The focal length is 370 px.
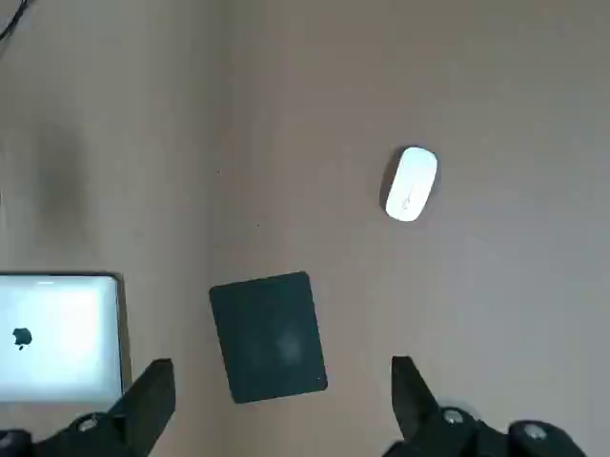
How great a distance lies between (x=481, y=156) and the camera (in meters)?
0.571

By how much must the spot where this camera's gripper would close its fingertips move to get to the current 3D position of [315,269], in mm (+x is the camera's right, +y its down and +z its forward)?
(24, 9, 438)

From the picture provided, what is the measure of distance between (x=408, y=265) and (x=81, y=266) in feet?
1.730

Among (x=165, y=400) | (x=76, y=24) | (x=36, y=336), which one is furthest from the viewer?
(x=36, y=336)

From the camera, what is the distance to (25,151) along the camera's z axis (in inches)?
22.35

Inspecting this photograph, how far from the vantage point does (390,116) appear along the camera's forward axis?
1.848 ft

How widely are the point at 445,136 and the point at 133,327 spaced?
1.923 ft

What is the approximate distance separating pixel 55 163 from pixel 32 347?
1.001 feet

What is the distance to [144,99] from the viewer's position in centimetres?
55.8

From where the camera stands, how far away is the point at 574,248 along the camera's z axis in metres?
0.590

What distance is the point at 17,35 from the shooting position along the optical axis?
546mm

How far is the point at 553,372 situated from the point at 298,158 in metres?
0.557

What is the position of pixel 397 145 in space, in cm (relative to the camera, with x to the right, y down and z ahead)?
(14.1, -13.1, 56.9)

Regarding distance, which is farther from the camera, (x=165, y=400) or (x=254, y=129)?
(x=254, y=129)

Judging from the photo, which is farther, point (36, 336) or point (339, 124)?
point (36, 336)

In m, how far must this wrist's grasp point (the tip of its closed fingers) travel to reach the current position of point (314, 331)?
0.466

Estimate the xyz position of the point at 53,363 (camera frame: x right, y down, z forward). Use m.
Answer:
(-0.419, 0.221, 0.607)

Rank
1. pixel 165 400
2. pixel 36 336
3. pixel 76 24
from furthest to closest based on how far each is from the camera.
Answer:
pixel 36 336 > pixel 76 24 > pixel 165 400

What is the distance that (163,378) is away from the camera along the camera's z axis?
5.06 inches

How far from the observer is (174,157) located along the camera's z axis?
570 millimetres

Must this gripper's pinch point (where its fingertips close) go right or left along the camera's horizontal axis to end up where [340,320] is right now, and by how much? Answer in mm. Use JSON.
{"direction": "right", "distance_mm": 65}

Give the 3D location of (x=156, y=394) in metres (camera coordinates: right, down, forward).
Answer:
(-0.050, 0.055, 0.123)

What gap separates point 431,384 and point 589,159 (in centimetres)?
44.0

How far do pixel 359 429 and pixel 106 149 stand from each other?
62.0cm

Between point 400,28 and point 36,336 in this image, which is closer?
point 400,28

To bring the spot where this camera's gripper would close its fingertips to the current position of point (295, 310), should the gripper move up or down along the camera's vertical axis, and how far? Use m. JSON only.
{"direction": "down", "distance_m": 0.077}

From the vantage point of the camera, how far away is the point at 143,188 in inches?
22.68
